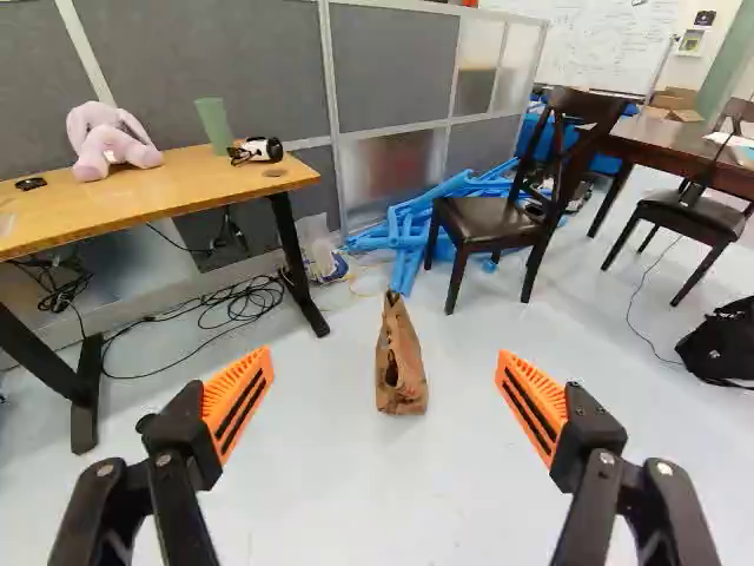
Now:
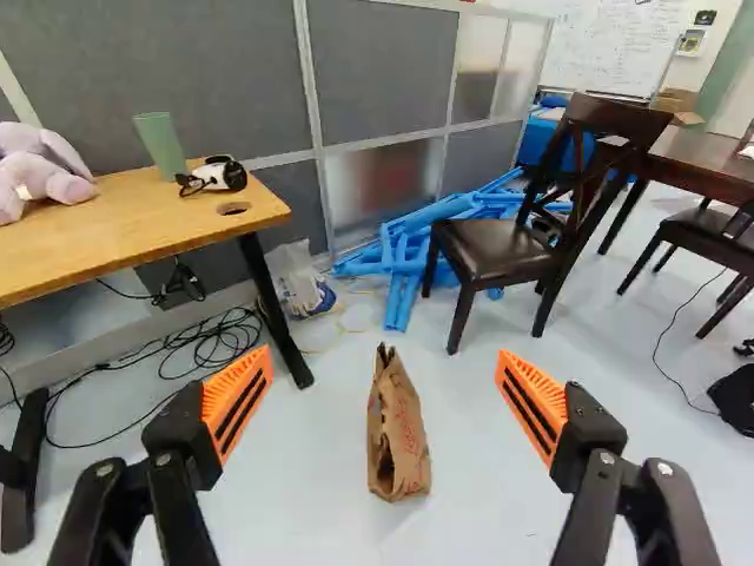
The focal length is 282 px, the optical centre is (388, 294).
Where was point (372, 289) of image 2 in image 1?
[380, 263]
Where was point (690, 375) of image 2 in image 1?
[660, 334]
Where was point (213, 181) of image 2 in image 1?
[258, 152]
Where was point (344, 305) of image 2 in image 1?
[355, 275]
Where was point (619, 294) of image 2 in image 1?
[602, 270]
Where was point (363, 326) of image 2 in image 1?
[371, 291]
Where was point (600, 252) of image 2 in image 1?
[589, 235]
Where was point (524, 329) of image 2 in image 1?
[514, 297]
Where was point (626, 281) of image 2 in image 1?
[608, 258]
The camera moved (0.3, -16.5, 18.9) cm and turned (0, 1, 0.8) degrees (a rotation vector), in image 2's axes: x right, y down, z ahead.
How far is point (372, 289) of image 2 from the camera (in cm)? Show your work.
Match in image 1: (380, 263)
Lens distortion: small
Corrected for the turn = (380, 263) rotated by (0, -1, -0.8) degrees = (375, 263)
Shift in y = 263 - 289 = -26 px
Pixels from centre = 263 - 294 = -31 px
Depth = (focal length * move down - pixels from centre * move ahead) / shift = (282 * (-16.5) - (-31) * 18.9) / (-26) = (-4653 - (-585.9)) / (-26) = -4067.1 / (-26) = 156.4 cm
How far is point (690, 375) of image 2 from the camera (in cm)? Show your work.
Match in image 1: (660, 334)
Lens distortion: too large to triangulate
Depth: about 114.7 cm
